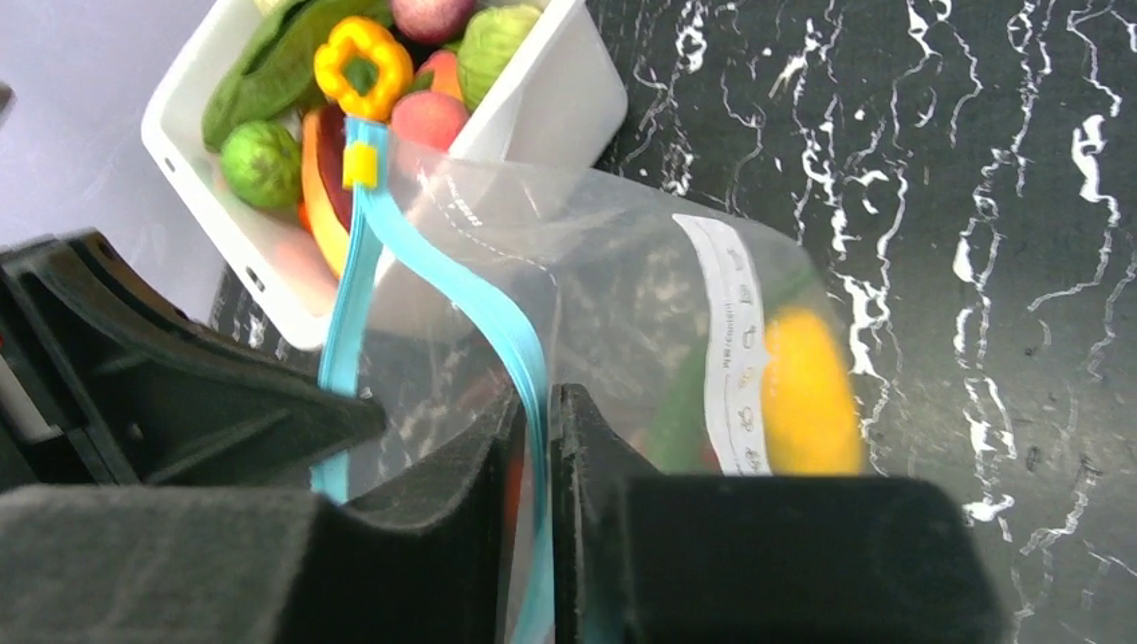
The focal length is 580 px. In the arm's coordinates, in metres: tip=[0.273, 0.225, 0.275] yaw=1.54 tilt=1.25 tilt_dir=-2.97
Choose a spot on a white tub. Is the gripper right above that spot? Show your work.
White tub: at (546, 120)
Going straight down, the gripper lands at: (759, 466)
Gap right in the image ≈ -0.095 m
Gap up in the image ≈ 0.226 m
Image right, in the arm's axes = (cos(yaw), sin(yaw)) = (cos(1.54), sin(1.54)) = (0.031, 1.000)
Image up, in the arm's axes = (-sin(yaw), cos(yaw)) = (-1.000, 0.031)
Move = gap right × image right + gap up × image up = -0.095 × (0.031, 1.000) + 0.226 × (-1.000, 0.031) = (-0.229, -0.088) m
New position = tip + move = (0.273, 0.225) + (-0.229, -0.088) = (0.044, 0.137) m
Length of the move = √((-0.229)² + (-0.088)²) = 0.245 m
Lined up (within 0.02 m)? 0.245 ≥ 0.02, so no
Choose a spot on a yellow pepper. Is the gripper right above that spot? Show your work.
Yellow pepper: at (361, 39)
Going straight down, the gripper lands at: (759, 466)
Gap right in the image ≈ -0.237 m
Gap up in the image ≈ 0.326 m
Image right, in the arm's axes = (cos(yaw), sin(yaw)) = (cos(1.54), sin(1.54)) = (0.031, 1.000)
Image up, in the arm's axes = (-sin(yaw), cos(yaw)) = (-1.000, 0.031)
Move = gap right × image right + gap up × image up = -0.237 × (0.031, 1.000) + 0.326 × (-1.000, 0.031) = (-0.333, -0.227) m
New position = tip + move = (0.273, 0.225) + (-0.333, -0.227) = (-0.060, -0.002) m
Length of the move = √((-0.333)² + (-0.227)²) = 0.403 m
Lined up (within 0.02 m)? 0.403 ≥ 0.02, so no
